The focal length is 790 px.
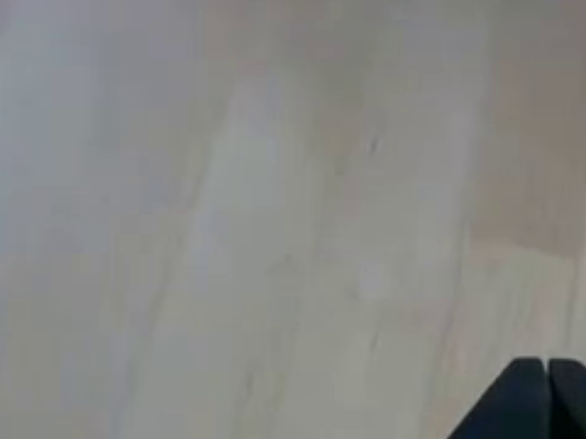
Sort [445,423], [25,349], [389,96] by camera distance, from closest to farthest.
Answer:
[445,423]
[25,349]
[389,96]

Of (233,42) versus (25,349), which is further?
(233,42)

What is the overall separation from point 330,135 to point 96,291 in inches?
3.95

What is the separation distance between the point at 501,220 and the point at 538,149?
34 millimetres

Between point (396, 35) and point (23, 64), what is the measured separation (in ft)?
0.47

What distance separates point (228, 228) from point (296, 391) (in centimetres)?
6.5

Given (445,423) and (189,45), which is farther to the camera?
(189,45)

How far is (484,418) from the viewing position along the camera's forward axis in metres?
0.08

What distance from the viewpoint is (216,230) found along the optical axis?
0.971 feet

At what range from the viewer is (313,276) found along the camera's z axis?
0.28m

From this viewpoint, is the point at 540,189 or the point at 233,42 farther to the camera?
the point at 233,42

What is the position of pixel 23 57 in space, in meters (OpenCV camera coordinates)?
(-0.099, -0.061, 0.334)

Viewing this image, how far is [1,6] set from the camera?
0.34 m

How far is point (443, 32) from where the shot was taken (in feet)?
1.06

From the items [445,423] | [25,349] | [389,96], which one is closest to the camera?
[445,423]

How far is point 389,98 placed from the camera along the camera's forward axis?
0.31 m

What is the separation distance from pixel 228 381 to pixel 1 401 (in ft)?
0.24

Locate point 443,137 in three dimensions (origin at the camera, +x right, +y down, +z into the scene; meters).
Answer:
(0.058, -0.032, 0.303)

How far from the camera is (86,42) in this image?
0.34 m

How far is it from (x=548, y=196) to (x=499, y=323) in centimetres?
5.4

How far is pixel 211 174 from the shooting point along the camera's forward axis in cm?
30.6

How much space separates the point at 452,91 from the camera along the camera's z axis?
31.1 centimetres

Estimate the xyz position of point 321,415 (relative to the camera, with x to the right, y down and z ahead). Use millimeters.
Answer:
(10, 66, 264)
